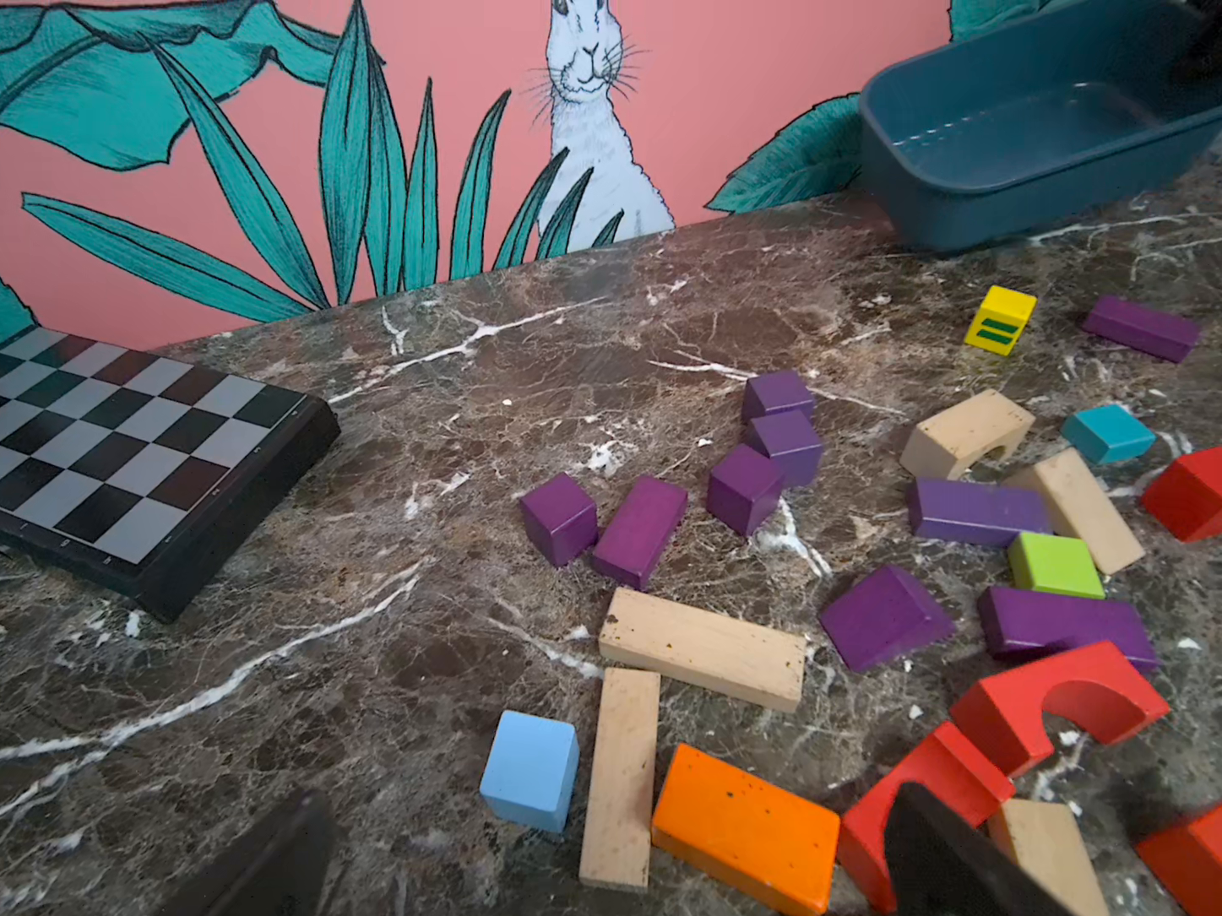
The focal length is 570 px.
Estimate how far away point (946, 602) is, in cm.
27.6
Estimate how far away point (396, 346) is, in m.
0.437
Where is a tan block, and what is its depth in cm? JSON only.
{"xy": [953, 437], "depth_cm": 30.5}
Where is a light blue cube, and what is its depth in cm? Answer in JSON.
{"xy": [531, 765], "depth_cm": 20.9}
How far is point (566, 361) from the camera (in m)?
0.413
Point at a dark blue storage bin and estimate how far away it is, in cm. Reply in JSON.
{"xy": [1038, 121], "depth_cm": 49.4}
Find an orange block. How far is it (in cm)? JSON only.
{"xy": [740, 828], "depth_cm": 19.3}
